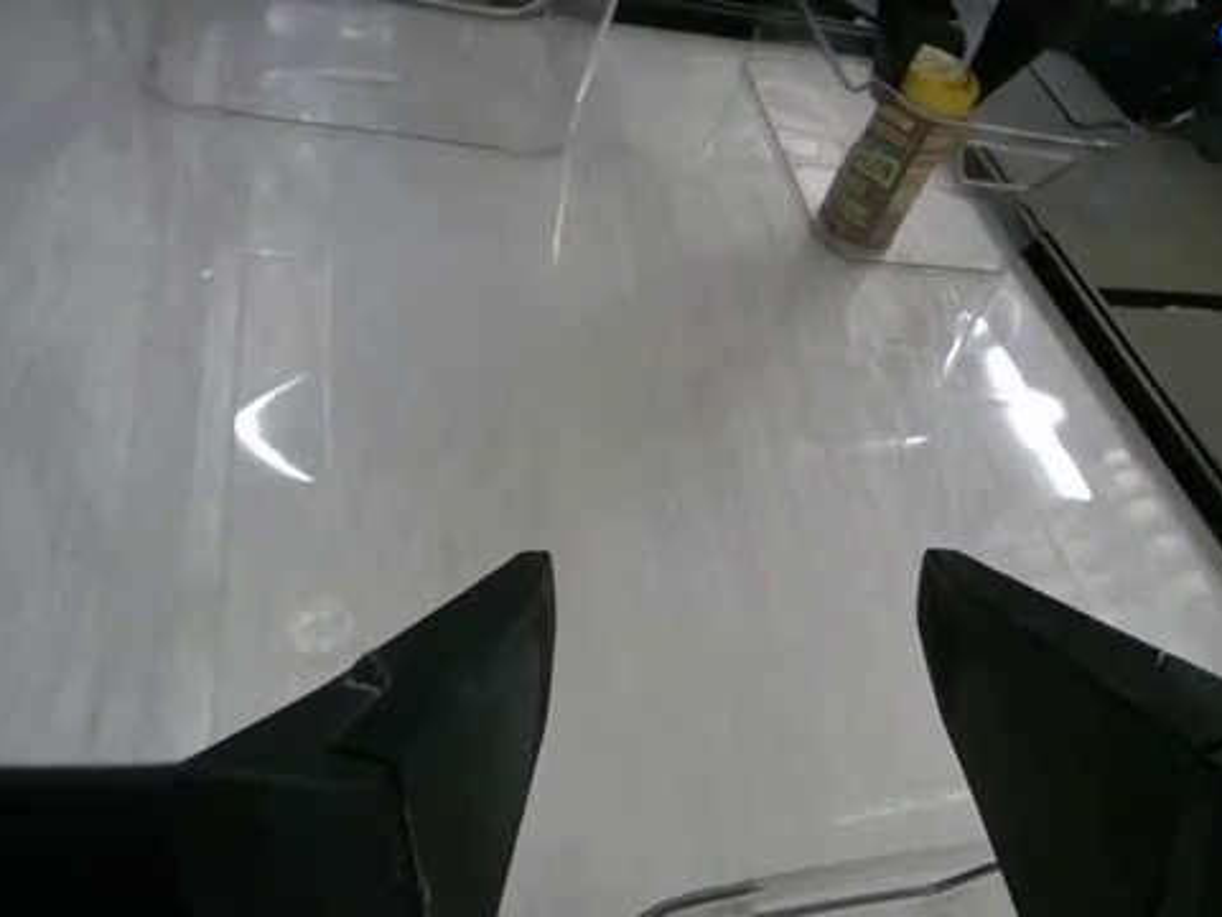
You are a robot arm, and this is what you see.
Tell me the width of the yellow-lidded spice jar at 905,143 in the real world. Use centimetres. That'd be about 4.5cm.
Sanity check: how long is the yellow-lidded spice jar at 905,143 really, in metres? Somewhere around 0.117m.
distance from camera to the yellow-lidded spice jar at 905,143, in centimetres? It's 44.7cm away.
